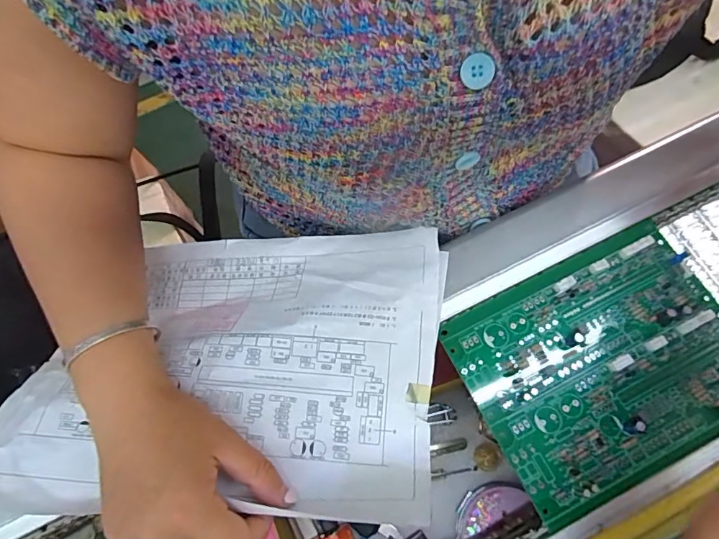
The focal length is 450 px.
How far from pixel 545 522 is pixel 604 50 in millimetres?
262

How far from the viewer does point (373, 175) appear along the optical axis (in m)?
0.273

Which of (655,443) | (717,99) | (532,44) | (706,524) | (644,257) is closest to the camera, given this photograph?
(706,524)

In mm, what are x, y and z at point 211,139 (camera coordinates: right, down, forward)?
(-120, -105, 364)

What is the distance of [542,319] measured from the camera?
1.009 feet

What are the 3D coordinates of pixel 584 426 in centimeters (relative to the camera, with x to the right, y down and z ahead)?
(14.1, 9.9, 28.1)

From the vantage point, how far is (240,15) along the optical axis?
0.191 metres

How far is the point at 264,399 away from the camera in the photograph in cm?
28.3

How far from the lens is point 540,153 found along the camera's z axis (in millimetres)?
335

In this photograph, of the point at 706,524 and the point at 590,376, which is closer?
the point at 706,524

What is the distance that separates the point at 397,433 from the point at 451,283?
10.5 cm

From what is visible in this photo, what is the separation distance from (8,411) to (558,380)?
1.208ft

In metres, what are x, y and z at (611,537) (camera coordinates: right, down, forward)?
(0.141, 0.150, 0.250)

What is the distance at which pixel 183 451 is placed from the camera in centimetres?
23.4

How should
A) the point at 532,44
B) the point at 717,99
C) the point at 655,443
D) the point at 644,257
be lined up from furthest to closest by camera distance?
the point at 717,99 → the point at 644,257 → the point at 655,443 → the point at 532,44

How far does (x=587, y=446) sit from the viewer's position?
0.905 feet

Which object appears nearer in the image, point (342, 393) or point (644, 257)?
point (342, 393)

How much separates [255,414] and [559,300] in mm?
217

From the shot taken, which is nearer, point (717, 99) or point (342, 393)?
point (342, 393)

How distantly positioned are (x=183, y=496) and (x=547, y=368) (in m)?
0.228

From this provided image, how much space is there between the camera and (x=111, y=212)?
1.028 feet

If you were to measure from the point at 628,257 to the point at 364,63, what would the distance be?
0.233 m

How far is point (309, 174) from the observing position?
0.279 metres
